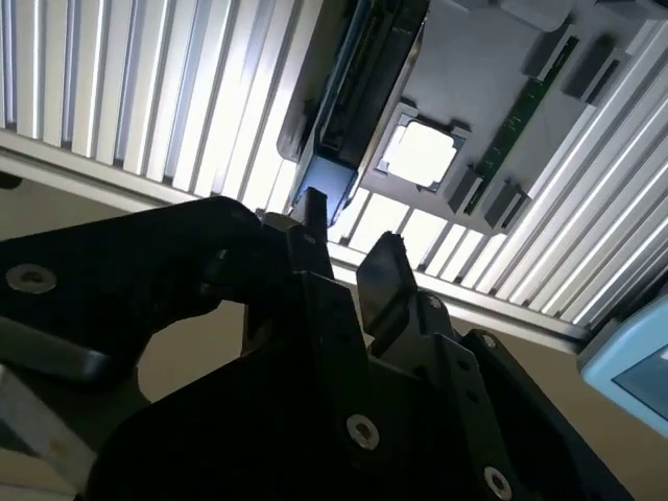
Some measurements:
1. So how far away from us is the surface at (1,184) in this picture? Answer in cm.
34.6cm
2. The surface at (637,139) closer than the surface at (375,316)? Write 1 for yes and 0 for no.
0
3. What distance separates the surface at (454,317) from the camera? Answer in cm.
42.5cm
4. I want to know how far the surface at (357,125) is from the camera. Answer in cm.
16.8cm
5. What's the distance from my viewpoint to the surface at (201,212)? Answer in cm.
9.9cm
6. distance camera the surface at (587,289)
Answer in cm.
40.5cm
